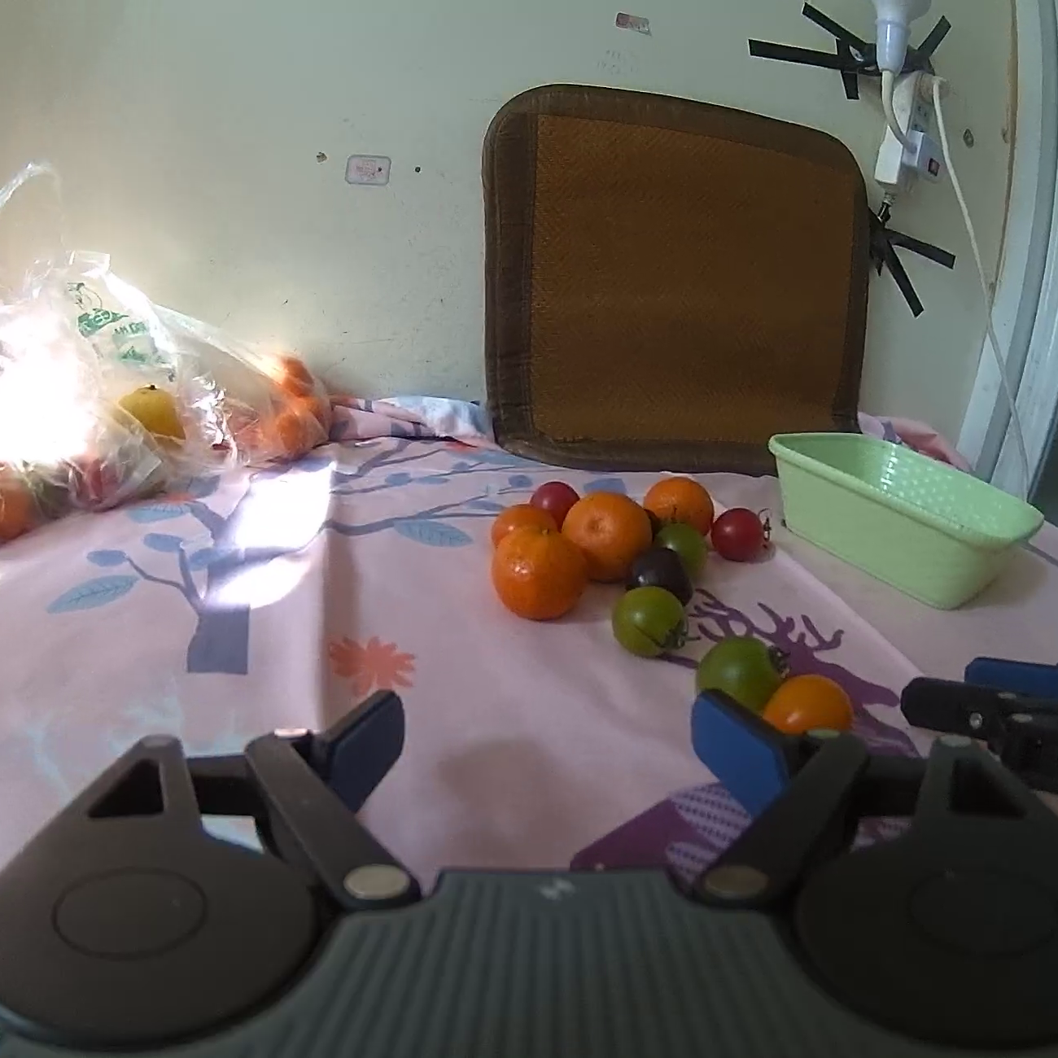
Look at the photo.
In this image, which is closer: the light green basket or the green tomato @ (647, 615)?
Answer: The nearer to the camera, of the light green basket and the green tomato @ (647, 615), is the green tomato.
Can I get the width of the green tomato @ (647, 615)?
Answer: Measured across, the green tomato @ (647, 615) comes to 2.8 centimeters.
